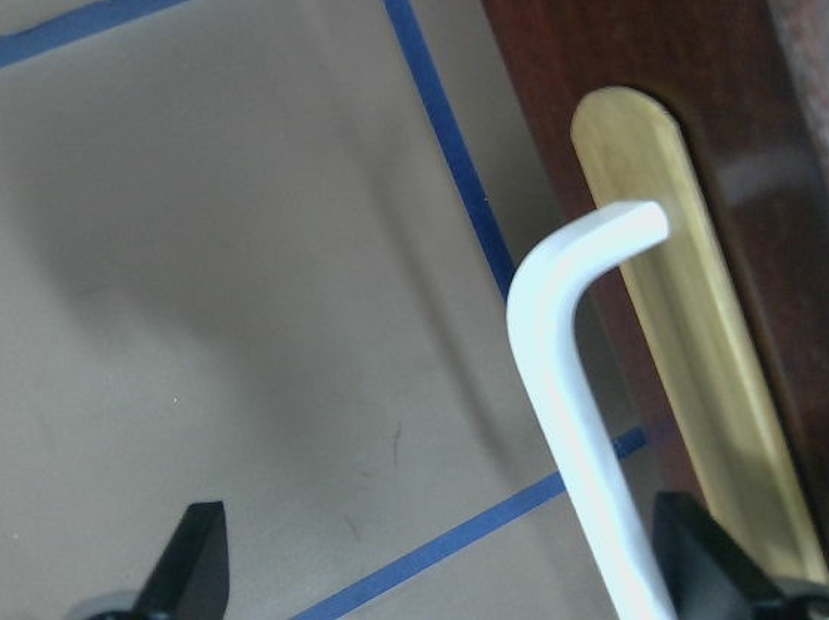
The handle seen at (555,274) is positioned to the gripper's right.
